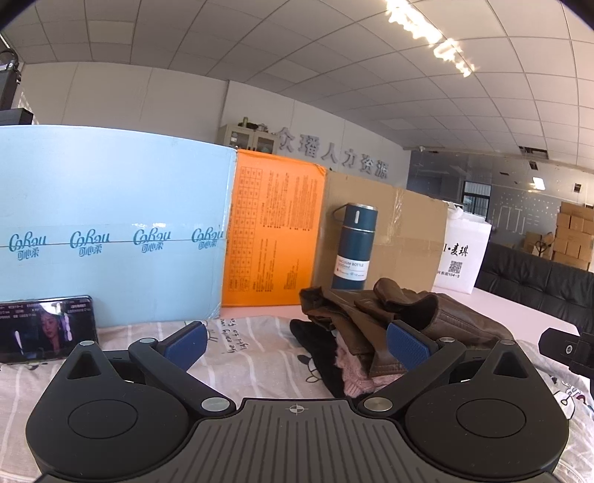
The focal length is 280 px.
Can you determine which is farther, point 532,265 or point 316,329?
point 532,265

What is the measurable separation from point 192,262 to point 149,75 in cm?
405.8

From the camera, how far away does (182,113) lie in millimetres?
3349

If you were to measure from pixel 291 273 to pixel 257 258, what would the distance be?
0.079 m

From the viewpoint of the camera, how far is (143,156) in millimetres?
295

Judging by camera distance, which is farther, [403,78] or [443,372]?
[403,78]

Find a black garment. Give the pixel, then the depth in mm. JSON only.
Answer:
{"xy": [319, 347], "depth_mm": 359}

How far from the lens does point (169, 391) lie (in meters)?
0.065

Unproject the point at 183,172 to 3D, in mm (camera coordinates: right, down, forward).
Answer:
(-155, -112, 343)

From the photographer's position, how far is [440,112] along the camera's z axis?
3.347 m

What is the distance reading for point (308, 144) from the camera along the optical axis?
453.2cm

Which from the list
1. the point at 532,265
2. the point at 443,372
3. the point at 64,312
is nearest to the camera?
the point at 443,372

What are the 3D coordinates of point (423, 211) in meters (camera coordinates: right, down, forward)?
(0.327, -0.116, 0.669)

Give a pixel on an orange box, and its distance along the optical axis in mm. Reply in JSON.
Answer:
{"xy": [275, 230], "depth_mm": 515}

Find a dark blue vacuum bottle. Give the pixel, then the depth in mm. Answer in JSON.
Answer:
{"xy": [355, 247], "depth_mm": 521}

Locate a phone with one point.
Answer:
(46, 327)

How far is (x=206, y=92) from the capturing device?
3.429m

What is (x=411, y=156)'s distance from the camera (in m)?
5.970

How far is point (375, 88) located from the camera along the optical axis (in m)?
3.199

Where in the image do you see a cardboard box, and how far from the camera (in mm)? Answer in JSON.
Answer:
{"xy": [401, 230], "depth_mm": 653}

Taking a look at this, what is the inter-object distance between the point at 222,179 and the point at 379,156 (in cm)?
580.9

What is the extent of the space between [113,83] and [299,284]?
13.337ft

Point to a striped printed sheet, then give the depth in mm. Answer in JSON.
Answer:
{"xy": [256, 334], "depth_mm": 411}
